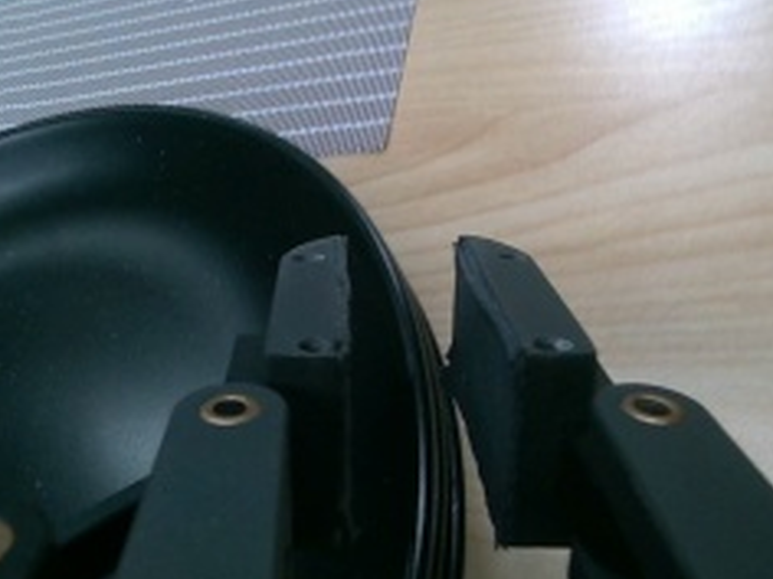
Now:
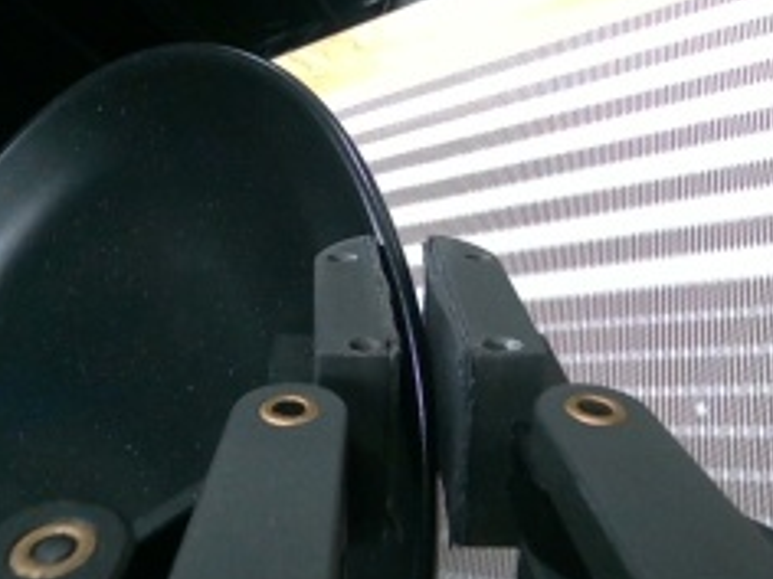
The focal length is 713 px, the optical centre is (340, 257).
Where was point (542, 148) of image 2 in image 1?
out of view
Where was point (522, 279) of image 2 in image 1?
out of view
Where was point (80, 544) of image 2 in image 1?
on the gripper
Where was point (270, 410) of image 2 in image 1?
on the gripper
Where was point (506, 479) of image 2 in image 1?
on the gripper
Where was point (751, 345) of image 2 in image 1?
out of view
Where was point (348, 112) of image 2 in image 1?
out of view
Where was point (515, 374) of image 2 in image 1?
on the gripper
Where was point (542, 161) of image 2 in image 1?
out of view
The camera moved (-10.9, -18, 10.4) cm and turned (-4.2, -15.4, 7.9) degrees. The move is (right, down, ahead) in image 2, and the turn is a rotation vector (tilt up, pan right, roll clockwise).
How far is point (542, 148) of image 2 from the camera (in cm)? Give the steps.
Same point in image 1: out of view, so can't triangulate
Depth by eye ≈ 30.3 cm
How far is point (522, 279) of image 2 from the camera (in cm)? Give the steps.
Same point in image 1: out of view, so can't triangulate
Depth by eye ≈ 27.7 cm
